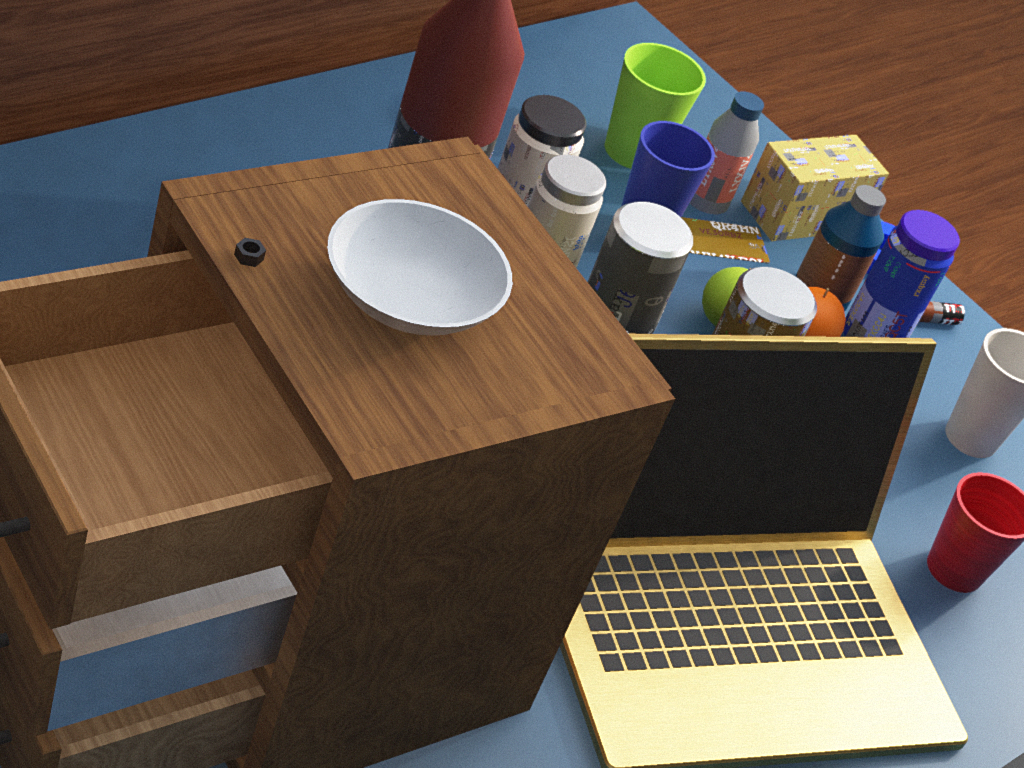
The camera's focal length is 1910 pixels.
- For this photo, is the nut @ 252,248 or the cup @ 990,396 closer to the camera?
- The nut, it seems.
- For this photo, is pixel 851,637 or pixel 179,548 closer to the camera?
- Pixel 179,548, it seems.
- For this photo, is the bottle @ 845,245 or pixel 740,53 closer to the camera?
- The bottle @ 845,245, it seems.
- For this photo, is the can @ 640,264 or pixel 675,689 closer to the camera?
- Pixel 675,689, it seems.
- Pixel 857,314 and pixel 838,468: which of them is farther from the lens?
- Farther: pixel 857,314
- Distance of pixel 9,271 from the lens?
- Roughly 1.6 meters from the viewpoint.
